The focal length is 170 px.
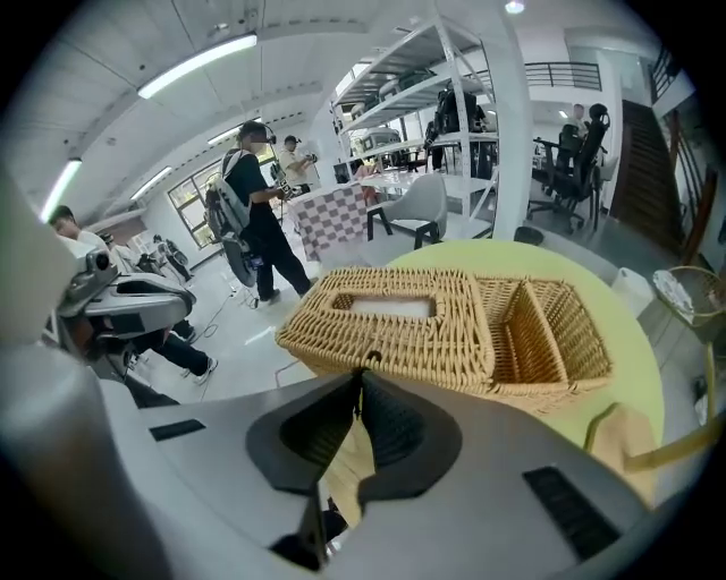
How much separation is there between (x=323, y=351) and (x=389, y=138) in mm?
2297

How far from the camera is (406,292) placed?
165 mm

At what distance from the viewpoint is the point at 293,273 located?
4.801 ft

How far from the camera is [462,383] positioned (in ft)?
0.31

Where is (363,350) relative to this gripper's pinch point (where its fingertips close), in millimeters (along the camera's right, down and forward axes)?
(8, -3, 23)

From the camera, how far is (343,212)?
1.46 m

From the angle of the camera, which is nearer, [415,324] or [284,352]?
[415,324]

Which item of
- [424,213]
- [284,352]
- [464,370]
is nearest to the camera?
[464,370]

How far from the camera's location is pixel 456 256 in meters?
0.37

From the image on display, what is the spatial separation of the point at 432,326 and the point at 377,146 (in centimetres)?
217.1

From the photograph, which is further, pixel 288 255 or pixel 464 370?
pixel 288 255

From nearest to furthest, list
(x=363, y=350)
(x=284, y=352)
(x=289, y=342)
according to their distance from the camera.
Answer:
(x=363, y=350), (x=289, y=342), (x=284, y=352)

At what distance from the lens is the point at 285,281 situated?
1.91 metres

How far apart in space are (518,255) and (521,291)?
258 mm

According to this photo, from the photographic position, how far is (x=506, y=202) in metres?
1.11

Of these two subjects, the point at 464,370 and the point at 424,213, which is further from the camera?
the point at 424,213

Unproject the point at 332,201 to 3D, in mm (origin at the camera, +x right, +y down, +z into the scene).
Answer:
(-252, -739, 1366)

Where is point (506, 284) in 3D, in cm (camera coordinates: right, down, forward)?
(16.3, -0.3, 16.1)

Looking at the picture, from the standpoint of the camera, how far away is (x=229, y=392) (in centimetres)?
94.5

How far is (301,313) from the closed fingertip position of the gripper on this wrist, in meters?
0.10

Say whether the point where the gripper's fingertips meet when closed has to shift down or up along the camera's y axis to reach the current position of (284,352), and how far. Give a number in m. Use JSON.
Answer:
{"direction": "down", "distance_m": 0.427}

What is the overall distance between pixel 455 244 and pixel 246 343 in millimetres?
1633

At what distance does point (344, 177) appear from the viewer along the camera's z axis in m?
4.36

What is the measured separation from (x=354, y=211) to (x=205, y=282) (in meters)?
3.30

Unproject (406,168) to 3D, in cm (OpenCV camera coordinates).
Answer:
(77.4, -209.0, 260.4)

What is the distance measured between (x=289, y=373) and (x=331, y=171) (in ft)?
16.72

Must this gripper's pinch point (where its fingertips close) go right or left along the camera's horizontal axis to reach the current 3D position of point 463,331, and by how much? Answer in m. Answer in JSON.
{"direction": "right", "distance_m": 0.085}
